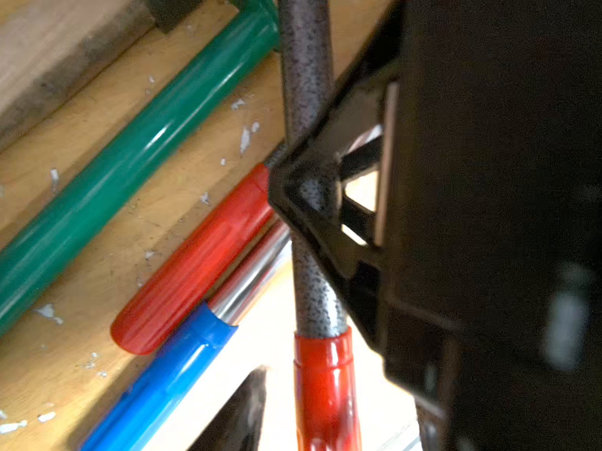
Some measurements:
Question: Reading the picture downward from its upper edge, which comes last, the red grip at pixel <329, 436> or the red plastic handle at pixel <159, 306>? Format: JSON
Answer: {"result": "the red grip"}

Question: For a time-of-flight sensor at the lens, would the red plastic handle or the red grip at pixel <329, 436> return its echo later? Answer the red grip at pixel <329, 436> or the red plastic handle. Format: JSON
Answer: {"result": "the red plastic handle"}

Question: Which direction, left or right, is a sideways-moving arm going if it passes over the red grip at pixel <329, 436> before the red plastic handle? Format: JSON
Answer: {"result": "left"}

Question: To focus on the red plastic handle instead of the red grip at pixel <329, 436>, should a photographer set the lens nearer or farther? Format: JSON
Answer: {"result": "farther"}

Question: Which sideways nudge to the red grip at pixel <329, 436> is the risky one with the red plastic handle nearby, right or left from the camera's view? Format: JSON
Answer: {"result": "left"}

